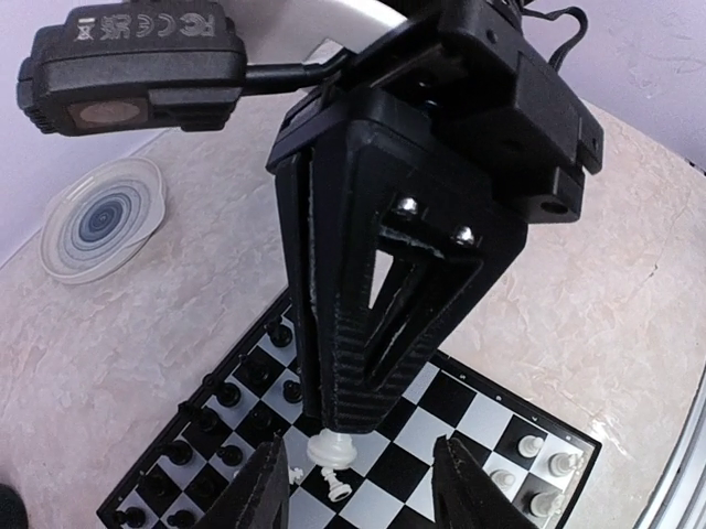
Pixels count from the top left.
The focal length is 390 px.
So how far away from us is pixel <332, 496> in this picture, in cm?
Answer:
21.9 centimeters
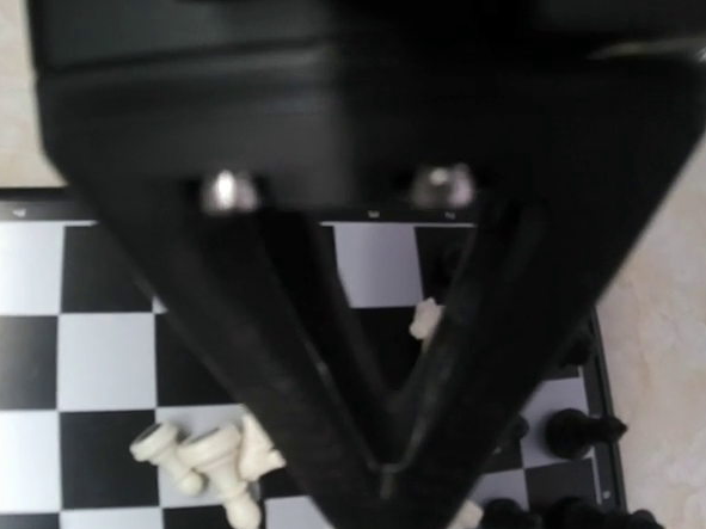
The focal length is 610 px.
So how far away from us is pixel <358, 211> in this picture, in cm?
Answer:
22.8 centimeters
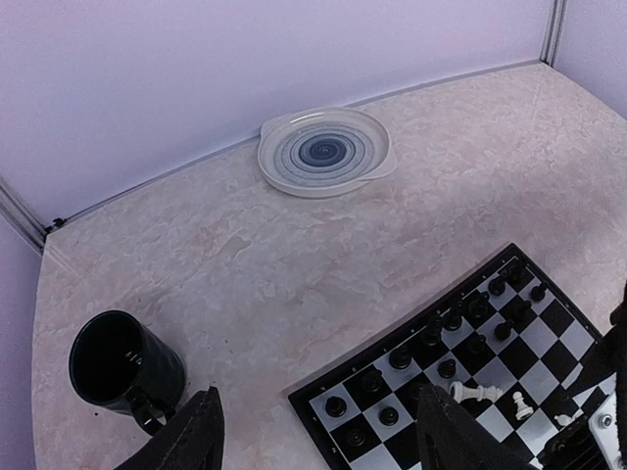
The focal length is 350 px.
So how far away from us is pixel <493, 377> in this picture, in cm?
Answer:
25.7 centimeters
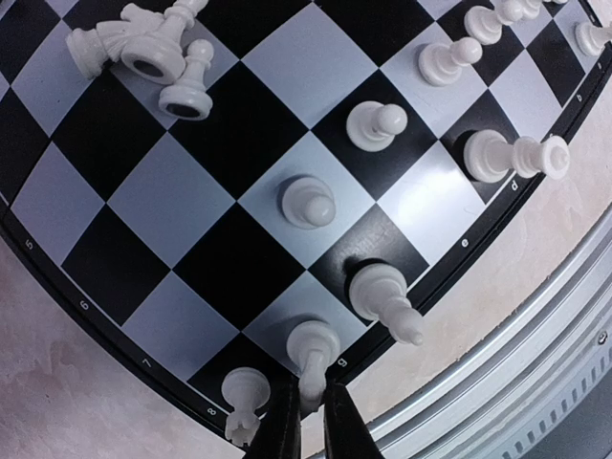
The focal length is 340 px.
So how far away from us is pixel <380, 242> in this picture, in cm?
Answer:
11.1 centimeters
